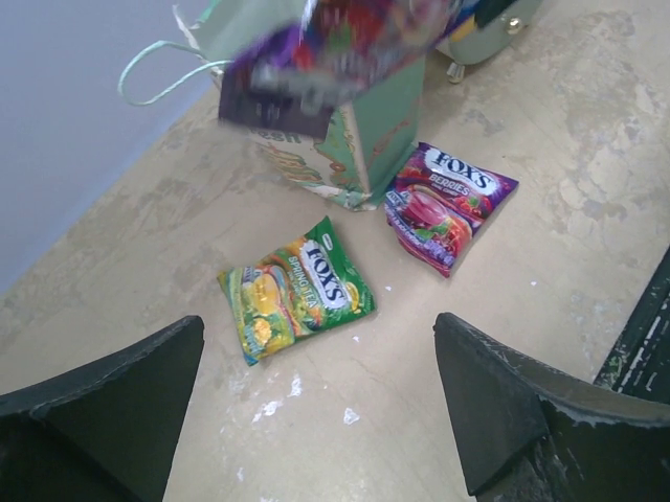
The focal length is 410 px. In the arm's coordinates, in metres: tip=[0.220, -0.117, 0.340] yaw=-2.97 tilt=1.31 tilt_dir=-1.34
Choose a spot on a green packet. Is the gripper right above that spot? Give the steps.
Green packet: at (306, 290)
Where the gripper would land: (392, 413)
Error right in the image ~ -0.090 m
Error up in the image ~ 0.135 m
Image right, in the arm's axes = (cos(yaw), sin(yaw)) = (cos(-2.97), sin(-2.97)) = (-0.985, -0.171)
Image up, in the arm's axes = (-sin(yaw), cos(yaw)) = (0.171, -0.985)
Move = error right * image right + error up * image up = -0.090 * (-0.985, -0.171) + 0.135 * (0.171, -0.985) = (0.112, -0.118) m
New position = tip + move = (0.220, -0.117) + (0.112, -0.118) = (0.332, -0.235) m
Length of the move = sqrt(0.112**2 + (-0.118)**2) = 0.163 m
Lined up (within 0.02 m)? 0.163 >= 0.02, so no
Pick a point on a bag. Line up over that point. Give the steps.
Bag: at (350, 167)
Where the gripper would land: (392, 413)
Error right in the image ~ -0.024 m
Error up in the image ~ 0.248 m
Image right, in the arm's axes = (cos(yaw), sin(yaw)) = (cos(-2.97), sin(-2.97)) = (-0.985, -0.171)
Image up, in the arm's axes = (-sin(yaw), cos(yaw)) = (0.171, -0.985)
Move = error right * image right + error up * image up = -0.024 * (-0.985, -0.171) + 0.248 * (0.171, -0.985) = (0.066, -0.240) m
New position = tip + move = (0.220, -0.117) + (0.066, -0.240) = (0.286, -0.357) m
Length of the move = sqrt(0.066**2 + (-0.240)**2) = 0.249 m
Already lined up (within 0.02 m)? 0.249 >= 0.02, so no
